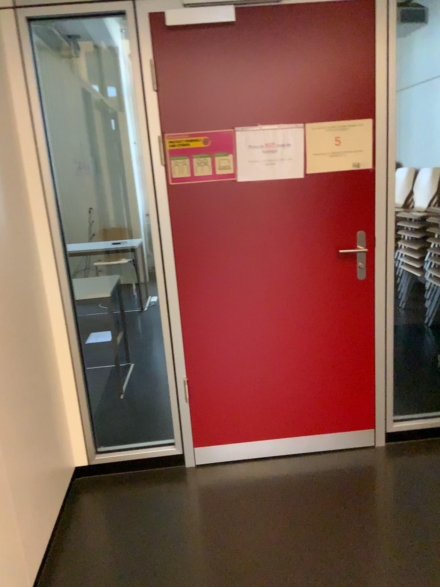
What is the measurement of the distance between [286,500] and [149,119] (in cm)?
176

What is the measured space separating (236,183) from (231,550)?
1.51 m

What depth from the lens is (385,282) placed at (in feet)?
7.63

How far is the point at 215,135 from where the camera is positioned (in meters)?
2.11

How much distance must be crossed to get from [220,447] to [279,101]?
1673 millimetres

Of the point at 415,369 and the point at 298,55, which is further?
the point at 415,369

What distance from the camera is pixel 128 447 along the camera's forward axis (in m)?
2.59

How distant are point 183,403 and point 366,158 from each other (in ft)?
4.70

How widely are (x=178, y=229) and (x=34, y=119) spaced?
749 mm

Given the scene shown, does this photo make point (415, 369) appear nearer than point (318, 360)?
No

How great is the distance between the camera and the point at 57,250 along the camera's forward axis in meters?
2.22

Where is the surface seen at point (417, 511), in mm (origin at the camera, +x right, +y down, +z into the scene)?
(823, 932, 2021)

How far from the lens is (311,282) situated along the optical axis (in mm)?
2297

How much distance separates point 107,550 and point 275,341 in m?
1.14

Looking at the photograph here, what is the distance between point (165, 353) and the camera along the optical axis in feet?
7.60

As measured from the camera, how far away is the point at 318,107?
211 centimetres

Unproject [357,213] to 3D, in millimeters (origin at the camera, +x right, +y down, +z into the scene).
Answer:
(635, -338, 2230)

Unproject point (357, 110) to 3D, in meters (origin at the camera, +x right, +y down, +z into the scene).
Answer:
(0.61, -0.77, 2.12)

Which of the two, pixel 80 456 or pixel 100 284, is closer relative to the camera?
pixel 80 456

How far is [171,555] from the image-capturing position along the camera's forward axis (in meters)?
1.90

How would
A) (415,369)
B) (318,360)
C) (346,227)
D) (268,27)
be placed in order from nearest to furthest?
(268,27)
(346,227)
(318,360)
(415,369)

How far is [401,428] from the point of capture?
2.55 metres

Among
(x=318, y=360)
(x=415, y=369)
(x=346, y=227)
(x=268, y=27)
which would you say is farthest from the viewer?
(x=415, y=369)
